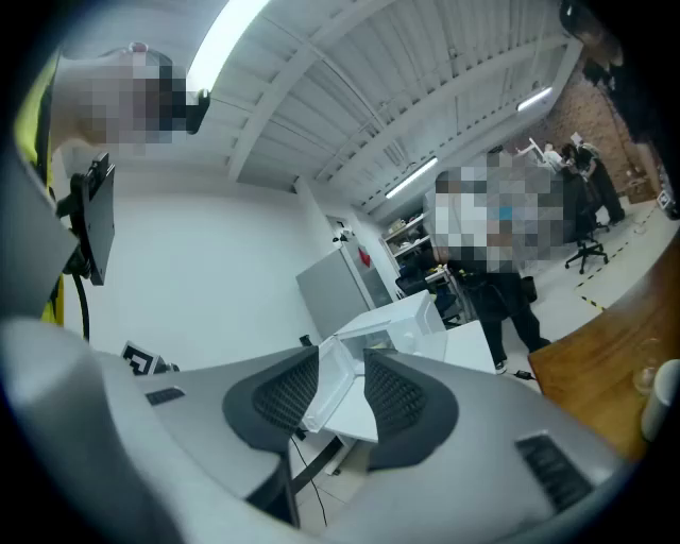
What is the distance between the microwave located at 400,318 and point 411,189, measured point to point? No need to be exact. ~3.7 meters.
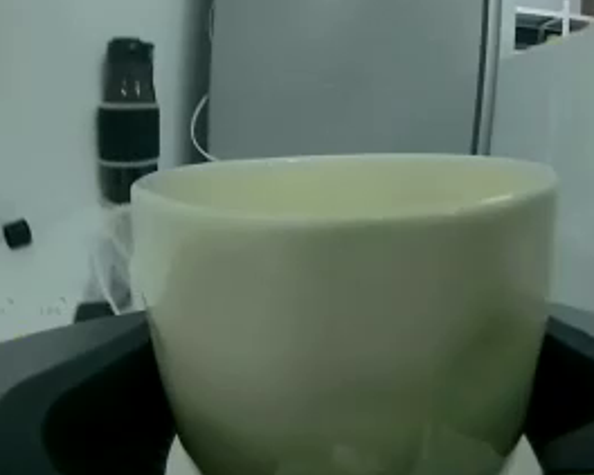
What is the distance between point 246,104 and point 241,52, measured point to point? No need to be exact. ~0.1 meters.
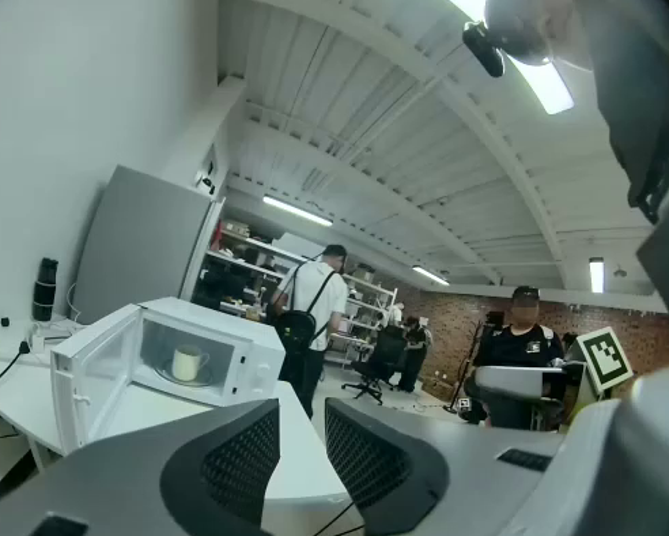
What is the distance between point 121,297 and point 193,274, measured point to point? No need to be exact. ~0.4 meters.
